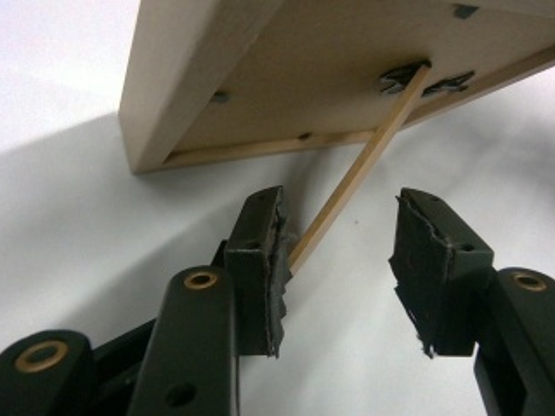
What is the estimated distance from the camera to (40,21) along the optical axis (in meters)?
0.161

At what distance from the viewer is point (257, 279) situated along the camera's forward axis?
0.262 feet

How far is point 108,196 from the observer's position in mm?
135

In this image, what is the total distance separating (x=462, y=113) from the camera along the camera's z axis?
235 mm

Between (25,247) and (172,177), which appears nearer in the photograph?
(25,247)

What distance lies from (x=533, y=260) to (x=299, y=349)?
14.4 centimetres

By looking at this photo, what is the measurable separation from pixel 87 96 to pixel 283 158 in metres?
0.081

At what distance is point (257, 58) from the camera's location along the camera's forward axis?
88 mm

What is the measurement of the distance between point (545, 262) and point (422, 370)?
4.32 inches

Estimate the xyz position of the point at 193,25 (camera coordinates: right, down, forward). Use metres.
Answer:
(-0.014, -0.030, 0.064)

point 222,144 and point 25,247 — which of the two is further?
point 222,144

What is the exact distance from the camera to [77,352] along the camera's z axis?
0.062 metres

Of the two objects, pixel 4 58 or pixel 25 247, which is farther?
pixel 4 58

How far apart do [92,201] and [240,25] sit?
9.6 cm

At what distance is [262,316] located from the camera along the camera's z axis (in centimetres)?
8.3

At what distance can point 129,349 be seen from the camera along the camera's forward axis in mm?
75

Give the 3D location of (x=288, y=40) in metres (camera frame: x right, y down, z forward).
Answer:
(0.003, -0.037, 0.083)
